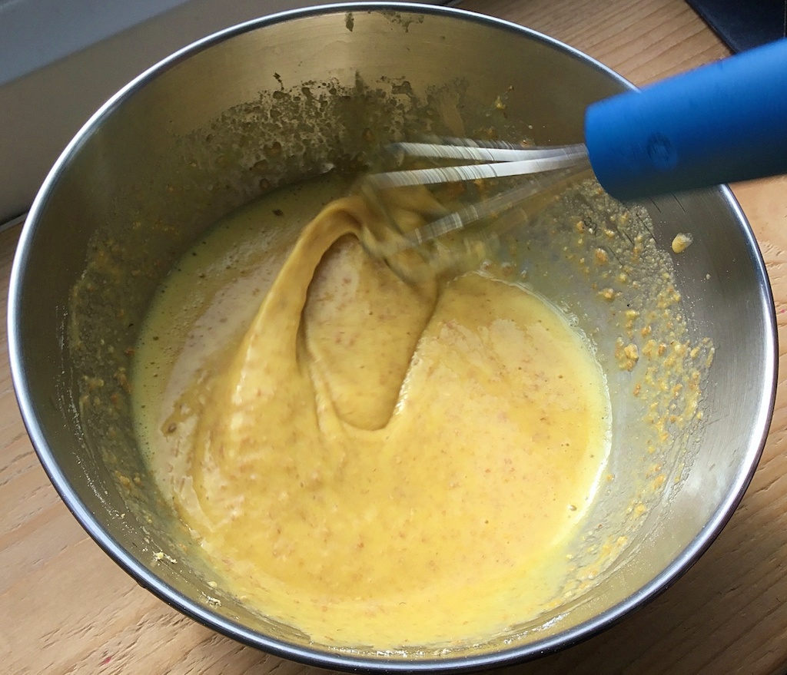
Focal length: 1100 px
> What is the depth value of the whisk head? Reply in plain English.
The picture puts the whisk head at a depth of 14.3 inches.
